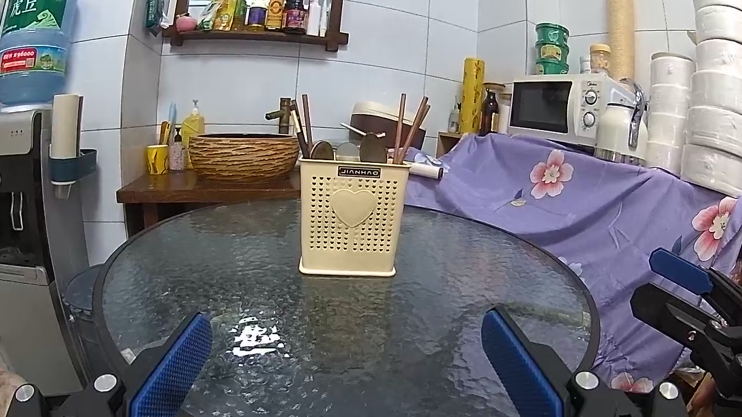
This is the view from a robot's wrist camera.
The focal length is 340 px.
1. If the image were rotated by four quarter turns, would the woven basin at [230, 158] sit on the right or left?
Left
2. Turning the picture 90 degrees anticlockwise into portrait, which half would hold the microwave at [560, 108], the bottom or top?
Top
3. Does the part of the purple flowered cloth at [600, 215] lie within pixel columns 0 to width / 2?
No
